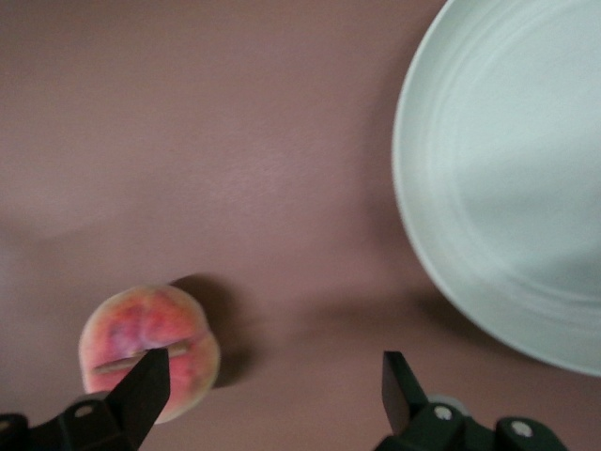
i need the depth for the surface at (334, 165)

It's 223 mm away.

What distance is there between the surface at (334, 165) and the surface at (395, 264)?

About 71 mm.

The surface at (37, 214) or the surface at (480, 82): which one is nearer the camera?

The surface at (480, 82) sits closer.

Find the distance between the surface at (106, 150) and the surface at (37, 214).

Approximately 81 mm.

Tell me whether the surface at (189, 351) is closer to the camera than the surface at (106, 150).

Yes.

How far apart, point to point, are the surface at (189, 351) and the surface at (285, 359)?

I'd say 71 mm.

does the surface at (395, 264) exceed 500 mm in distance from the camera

No.

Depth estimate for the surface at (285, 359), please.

It's roughly 246 mm from the lens.

